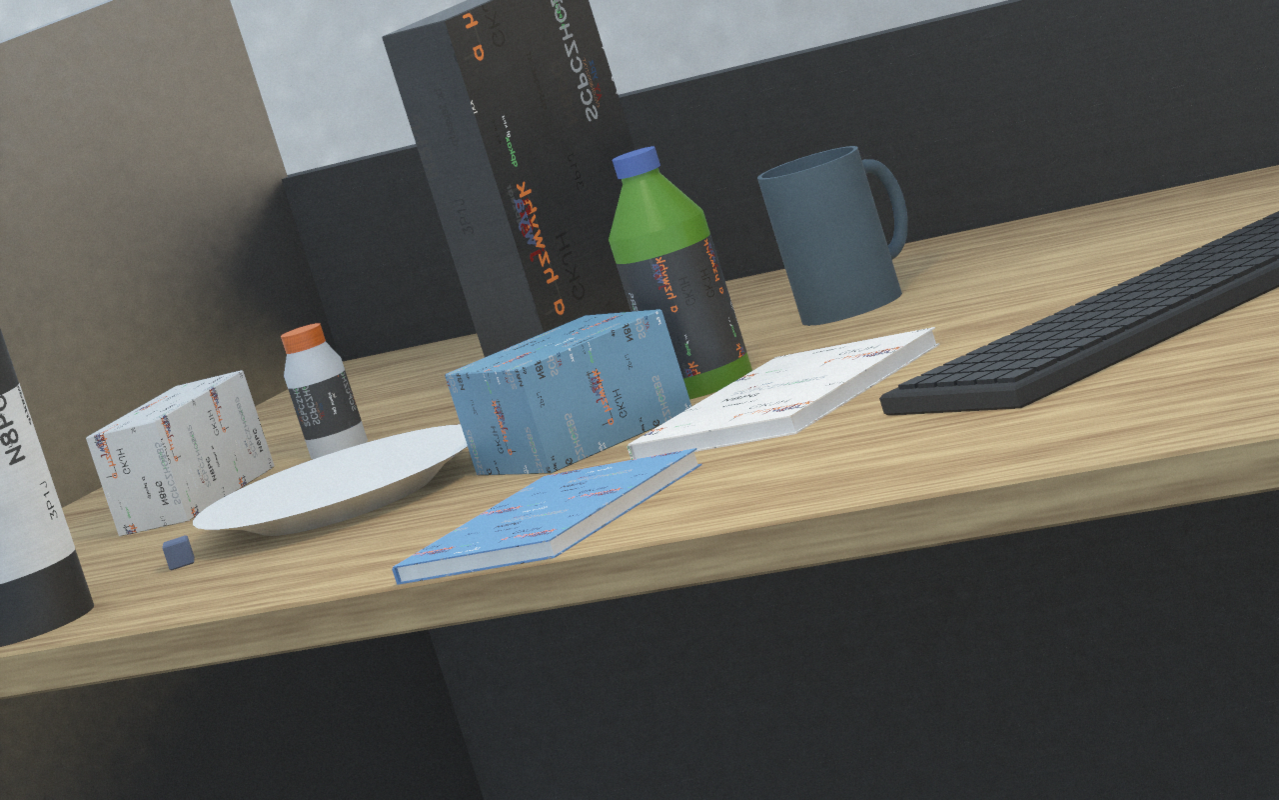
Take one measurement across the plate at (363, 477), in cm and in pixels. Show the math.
Physical size: about 18.3 cm
Endpoints: (208, 529), (465, 444)
Size in pixels = sqrt((465 - 208)^2 + (529 - 444)^2) = 271 px
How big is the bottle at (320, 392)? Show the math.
Physical size: about 9.3 cm
Endpoints: (299, 328), (339, 450)
Size in pixels = sqrt((339 - 299)^2 + (450 - 328)^2) = 128 px
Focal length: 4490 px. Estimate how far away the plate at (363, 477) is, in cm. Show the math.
Distance = focal length * physical size / size in pixels = 4490 * 18.3 / 271 = 303.2 cm
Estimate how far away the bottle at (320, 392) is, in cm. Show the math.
Distance = focal length * physical size / size in pixels = 4490 * 9.3 / 128 = 326.2 cm
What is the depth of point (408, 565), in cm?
269.7
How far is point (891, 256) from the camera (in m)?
3.197
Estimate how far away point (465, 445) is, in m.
3.008
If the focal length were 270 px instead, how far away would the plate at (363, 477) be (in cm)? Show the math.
Distance = focal length * physical size / size in pixels = 270 * 18.3 / 271 = 18.2 cm
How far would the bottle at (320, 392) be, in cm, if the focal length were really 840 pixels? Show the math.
Distance = focal length * physical size / size in pixels = 840 * 9.3 / 128 = 61.0 cm
